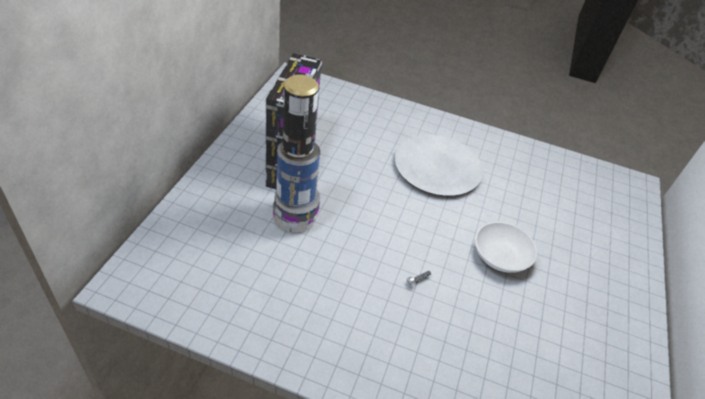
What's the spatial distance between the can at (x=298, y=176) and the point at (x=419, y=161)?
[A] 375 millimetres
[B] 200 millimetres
[A]
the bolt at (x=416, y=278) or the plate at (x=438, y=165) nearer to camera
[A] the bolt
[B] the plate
[A]
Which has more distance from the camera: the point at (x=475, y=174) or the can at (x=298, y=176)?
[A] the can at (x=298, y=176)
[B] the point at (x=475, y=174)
[B]
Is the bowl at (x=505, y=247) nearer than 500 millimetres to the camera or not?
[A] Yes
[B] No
[B]
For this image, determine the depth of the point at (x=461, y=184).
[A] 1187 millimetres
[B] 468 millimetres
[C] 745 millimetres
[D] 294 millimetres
[A]
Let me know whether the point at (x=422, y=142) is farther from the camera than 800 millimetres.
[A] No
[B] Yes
[B]
